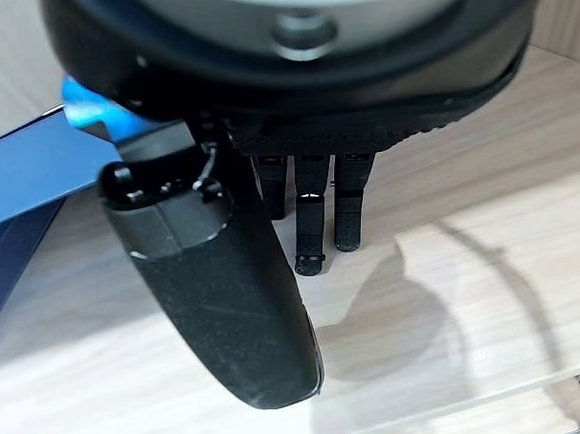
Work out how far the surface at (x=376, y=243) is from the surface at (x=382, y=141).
around 0.099 m
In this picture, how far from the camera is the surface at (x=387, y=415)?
around 0.110 m
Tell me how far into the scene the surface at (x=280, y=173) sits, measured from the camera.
around 0.150 m
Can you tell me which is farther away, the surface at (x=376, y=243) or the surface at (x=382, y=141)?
the surface at (x=376, y=243)
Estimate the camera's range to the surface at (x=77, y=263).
around 0.222 m
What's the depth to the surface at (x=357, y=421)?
around 0.111 m
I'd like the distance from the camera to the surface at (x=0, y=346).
around 0.191 m
